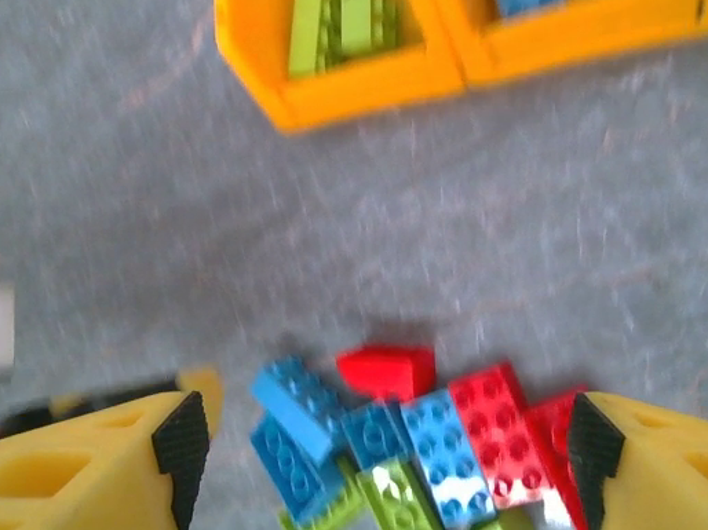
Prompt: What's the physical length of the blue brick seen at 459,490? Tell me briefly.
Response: around 6.7 centimetres

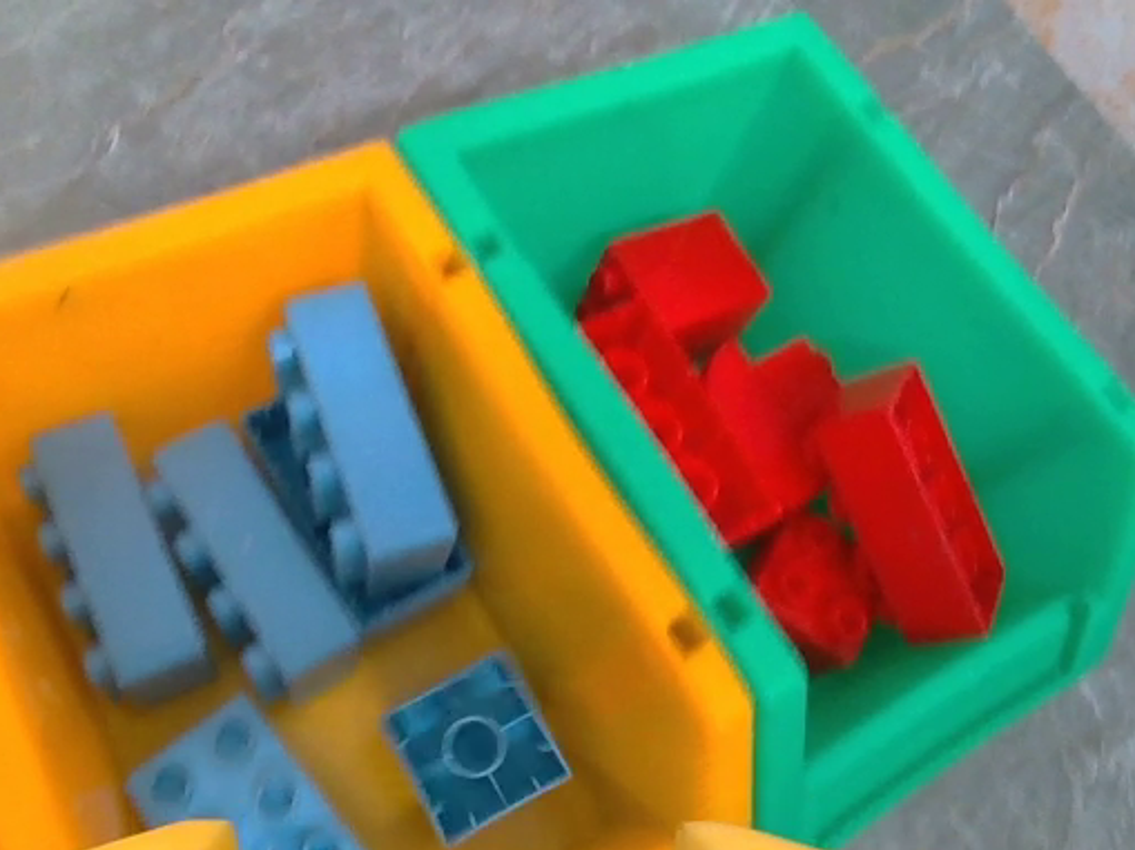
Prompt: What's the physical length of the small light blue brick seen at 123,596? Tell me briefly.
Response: around 6.7 centimetres

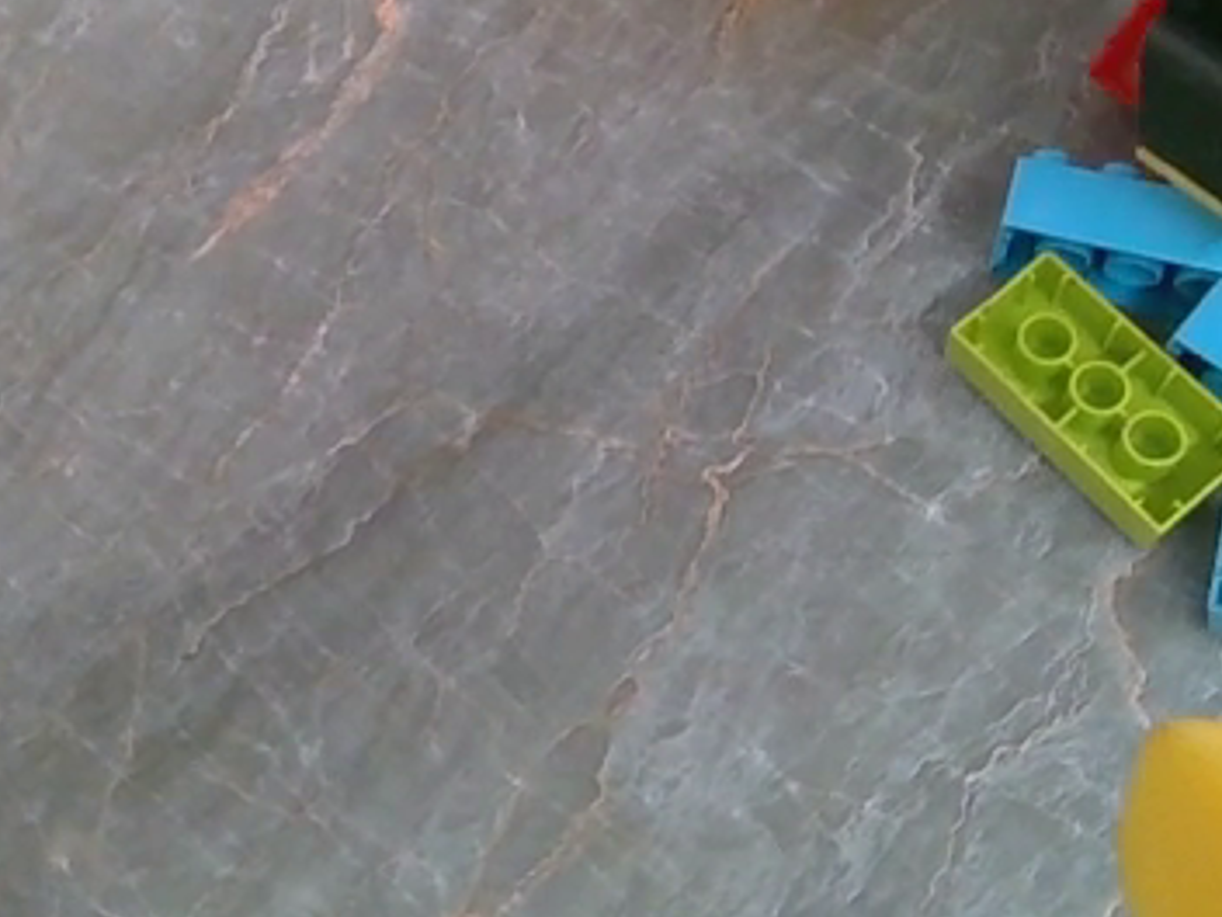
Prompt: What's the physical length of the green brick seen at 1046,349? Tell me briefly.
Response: around 6.4 centimetres

